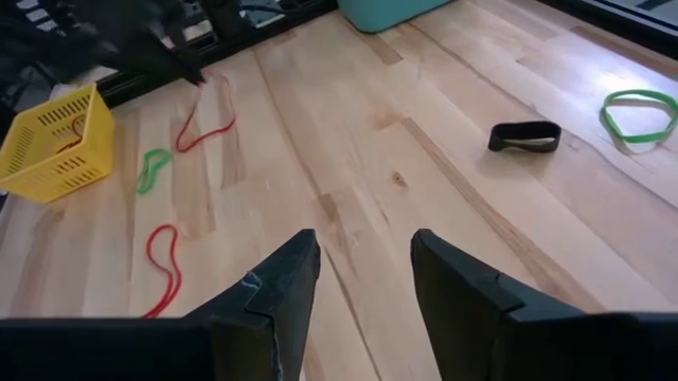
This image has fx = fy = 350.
Q1. Would the tool's pointing direction hit within 2 inches of the teal basket at (373, 15)?
A1. No.

Q2. Along the gripper's pointing direction, would the teal basket at (373, 15) lie beyond a 30 inches advance?
A2. No.

Q3. tool tip to the yellow basket at (53, 162), distance please
(in inches) Just the number.
A3. 16.6

